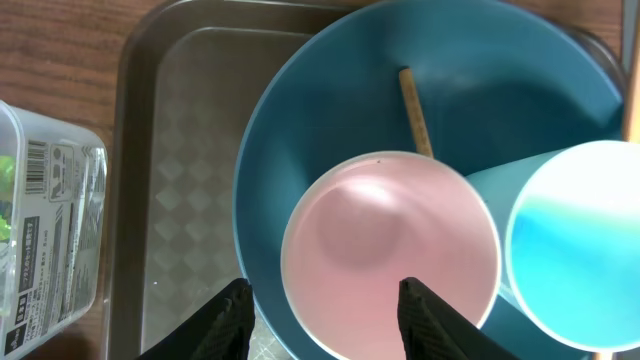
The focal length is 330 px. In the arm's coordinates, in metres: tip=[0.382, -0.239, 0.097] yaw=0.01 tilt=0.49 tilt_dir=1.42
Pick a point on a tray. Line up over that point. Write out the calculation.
Tray: at (210, 48)
Going straight down, the gripper lands at: (314, 275)
Gap right in the image ≈ -0.060 m
Gap up in the image ≈ 0.116 m
Image right, in the arm's axes = (cos(yaw), sin(yaw)) = (cos(0.01), sin(0.01)) = (1.000, 0.010)
Image up, in the arm's axes = (-sin(yaw), cos(yaw)) = (-0.010, 1.000)
Move = gap right · image right + gap up · image up = -0.060 · (1.000, 0.010) + 0.116 · (-0.010, 1.000) = (-0.061, 0.115) m
New position = tip + move = (0.382, -0.239) + (-0.061, 0.115) = (0.321, -0.124) m
Length of the move = √((-0.061)² + 0.115²) = 0.130 m
Lined up before moving (within 0.02 m)? 0.130 ≥ 0.02, so no
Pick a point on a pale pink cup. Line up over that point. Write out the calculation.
Pale pink cup: at (392, 223)
Going straight down, the gripper lands at: (314, 275)
Gap right in the image ≈ 0.047 m
Gap up in the image ≈ 0.013 m
Image right, in the arm's axes = (cos(yaw), sin(yaw)) = (cos(0.01), sin(0.01)) = (1.000, 0.010)
Image up, in the arm's axes = (-sin(yaw), cos(yaw)) = (-0.010, 1.000)
Move = gap right · image right + gap up · image up = 0.047 · (1.000, 0.010) + 0.013 · (-0.010, 1.000) = (0.047, 0.013) m
New position = tip + move = (0.382, -0.239) + (0.047, 0.013) = (0.429, -0.226) m
Length of the move = √(0.047² + 0.013²) = 0.049 m
Lined up before moving (within 0.02 m)? 0.049 ≥ 0.02, so no
